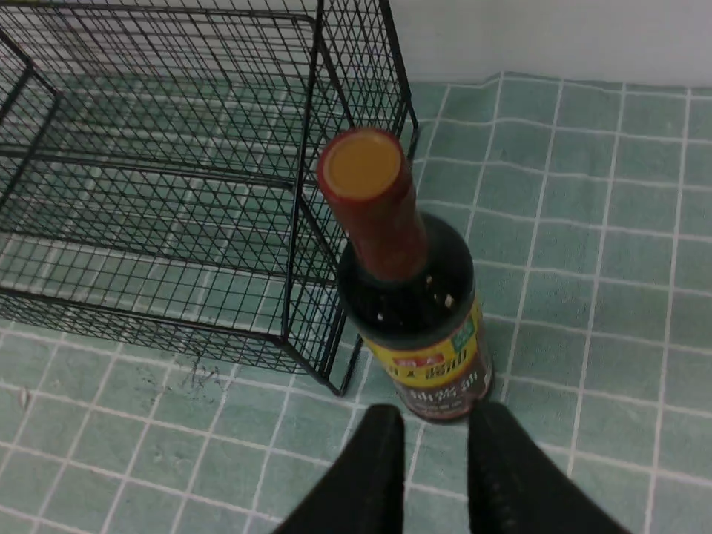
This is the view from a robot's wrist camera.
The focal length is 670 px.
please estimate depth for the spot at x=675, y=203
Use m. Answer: Its depth is about 0.465 m.
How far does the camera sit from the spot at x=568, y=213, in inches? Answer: Approximately 19.0 in.
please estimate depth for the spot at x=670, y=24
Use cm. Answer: The depth is 45.6 cm.
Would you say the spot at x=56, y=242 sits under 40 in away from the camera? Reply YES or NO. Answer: YES
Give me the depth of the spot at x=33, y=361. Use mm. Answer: About 547 mm.
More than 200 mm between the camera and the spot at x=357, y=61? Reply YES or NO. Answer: YES
